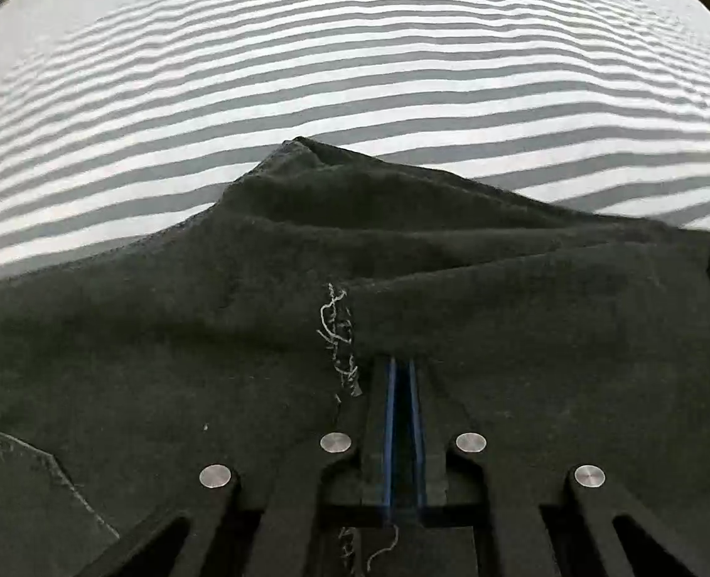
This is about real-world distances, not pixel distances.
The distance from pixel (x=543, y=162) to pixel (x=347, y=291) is 11.3 cm.
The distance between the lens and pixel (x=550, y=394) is 11.0 cm.
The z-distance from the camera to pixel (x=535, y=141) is 16.2 cm.
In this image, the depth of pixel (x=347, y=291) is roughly 12.3 cm.
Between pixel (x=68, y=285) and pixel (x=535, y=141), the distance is 21.6 cm.
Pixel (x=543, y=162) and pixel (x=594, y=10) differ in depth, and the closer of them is pixel (x=543, y=162).
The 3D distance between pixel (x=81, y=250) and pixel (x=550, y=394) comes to 19.2 cm.
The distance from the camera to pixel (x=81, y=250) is 13.8 cm.
